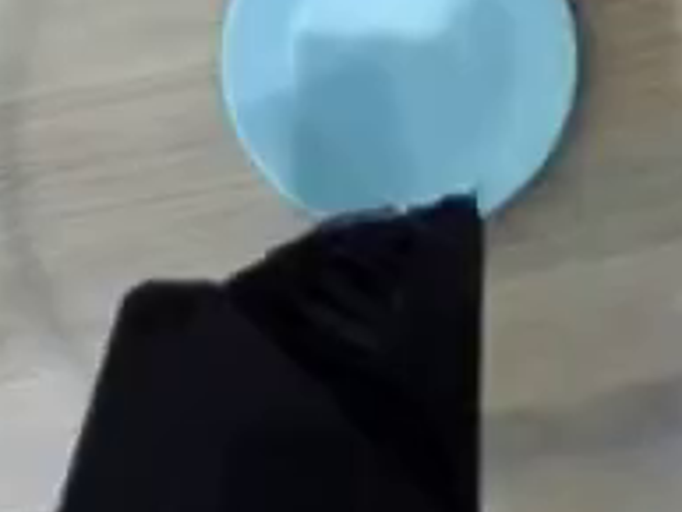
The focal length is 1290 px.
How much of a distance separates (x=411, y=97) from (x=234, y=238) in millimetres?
76

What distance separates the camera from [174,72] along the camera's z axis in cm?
42.7

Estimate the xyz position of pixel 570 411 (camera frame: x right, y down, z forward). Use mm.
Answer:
(80, 54, 445)

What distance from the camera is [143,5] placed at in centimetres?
42.3

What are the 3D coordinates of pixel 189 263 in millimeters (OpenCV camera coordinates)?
(-50, 2, 441)

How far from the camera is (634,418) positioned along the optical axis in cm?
44.5

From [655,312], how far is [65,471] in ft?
0.684

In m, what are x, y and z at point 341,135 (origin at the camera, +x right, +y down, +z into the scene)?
(0.000, -0.040, 0.425)

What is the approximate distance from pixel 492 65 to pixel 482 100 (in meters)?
0.012

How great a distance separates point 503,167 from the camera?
42.0 centimetres

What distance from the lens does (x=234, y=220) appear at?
0.437 meters

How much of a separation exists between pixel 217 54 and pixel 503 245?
4.51 inches

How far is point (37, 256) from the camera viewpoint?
443mm

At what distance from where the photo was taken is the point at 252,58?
41.9cm

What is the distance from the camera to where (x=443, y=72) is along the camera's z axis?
0.418 m

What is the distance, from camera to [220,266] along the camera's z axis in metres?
0.441
